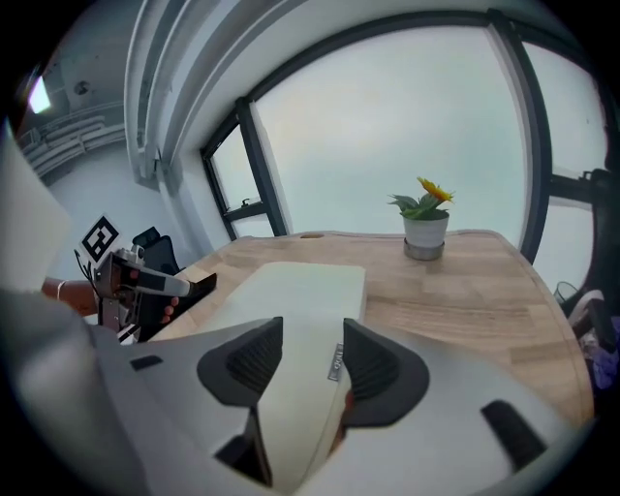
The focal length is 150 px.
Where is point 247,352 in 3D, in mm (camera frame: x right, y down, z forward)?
(-33, 53, 61)

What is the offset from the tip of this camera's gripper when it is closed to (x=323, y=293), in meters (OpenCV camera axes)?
(0.023, 0.017, 0.110)

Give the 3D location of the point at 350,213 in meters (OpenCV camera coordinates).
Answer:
(0.240, -0.212, 0.896)

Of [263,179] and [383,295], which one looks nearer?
[383,295]

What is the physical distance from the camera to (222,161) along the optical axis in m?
1.281

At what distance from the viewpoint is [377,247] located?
1.355 feet

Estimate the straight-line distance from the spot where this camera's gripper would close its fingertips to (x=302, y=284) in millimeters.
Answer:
140

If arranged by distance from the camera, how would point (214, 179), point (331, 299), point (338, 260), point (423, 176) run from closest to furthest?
point (331, 299)
point (338, 260)
point (423, 176)
point (214, 179)

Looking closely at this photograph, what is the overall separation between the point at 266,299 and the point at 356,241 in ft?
1.162

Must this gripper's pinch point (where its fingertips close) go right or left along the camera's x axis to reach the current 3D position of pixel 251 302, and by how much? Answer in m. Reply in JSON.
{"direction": "left", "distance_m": 0.096}

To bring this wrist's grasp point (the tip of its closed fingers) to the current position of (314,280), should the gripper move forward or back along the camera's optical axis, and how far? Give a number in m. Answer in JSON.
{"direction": "forward", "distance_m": 0.142}

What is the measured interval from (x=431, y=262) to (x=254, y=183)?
53.32 inches

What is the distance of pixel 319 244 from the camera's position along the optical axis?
53.5cm

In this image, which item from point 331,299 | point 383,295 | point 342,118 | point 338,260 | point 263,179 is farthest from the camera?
point 263,179

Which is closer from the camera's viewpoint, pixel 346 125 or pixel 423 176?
pixel 423 176

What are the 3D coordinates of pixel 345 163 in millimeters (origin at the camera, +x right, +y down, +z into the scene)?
(189, -478, 757)

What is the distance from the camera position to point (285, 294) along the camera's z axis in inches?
9.07

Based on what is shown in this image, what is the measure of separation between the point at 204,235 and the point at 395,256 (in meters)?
1.988

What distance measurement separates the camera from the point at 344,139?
690mm

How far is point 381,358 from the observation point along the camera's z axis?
0.063 meters

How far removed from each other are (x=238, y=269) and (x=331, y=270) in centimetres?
40.4

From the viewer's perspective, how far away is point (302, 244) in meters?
0.577

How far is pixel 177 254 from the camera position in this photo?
5.538ft

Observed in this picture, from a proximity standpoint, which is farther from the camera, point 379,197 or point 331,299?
point 379,197

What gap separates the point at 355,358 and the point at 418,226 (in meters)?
0.294

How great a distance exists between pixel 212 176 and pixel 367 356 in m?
2.017

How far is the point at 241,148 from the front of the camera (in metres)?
1.066
